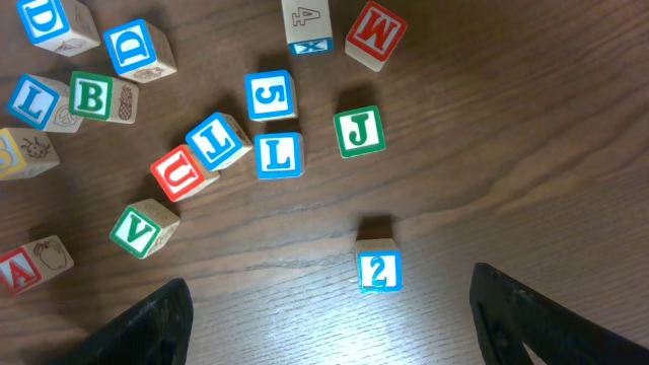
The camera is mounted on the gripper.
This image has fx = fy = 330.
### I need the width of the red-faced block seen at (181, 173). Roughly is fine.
32 millimeters.

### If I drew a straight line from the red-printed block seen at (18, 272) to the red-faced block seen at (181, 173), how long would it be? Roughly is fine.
145 millimeters.

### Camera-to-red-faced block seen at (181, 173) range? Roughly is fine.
226 millimeters.

